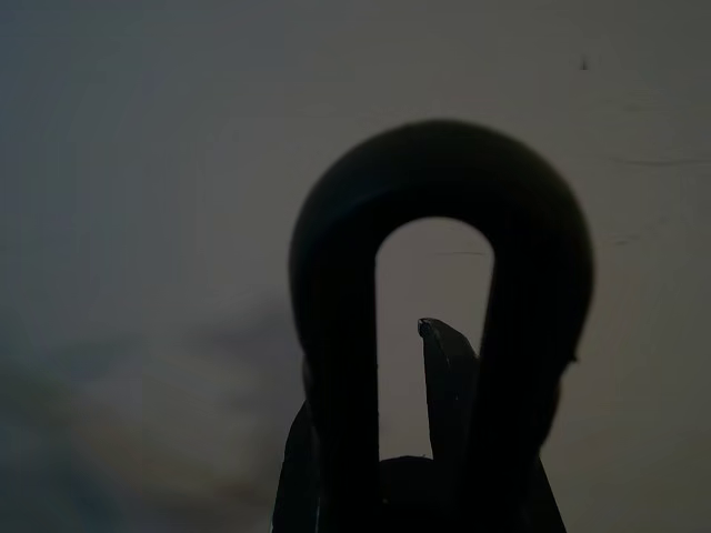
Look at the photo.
i need the depth for the spot at (439,495) -> Approximately 7.2 centimetres.
What distance separates the spot at (299,470) from the camera? -> Around 7.6 centimetres.
I want to know how far the spot at (449,418) is from the camera. -> The spot at (449,418) sits about 8.1 centimetres away.
Looking at this photo, what's the depth of the spot at (433,489)? -> 7.3 centimetres or so.
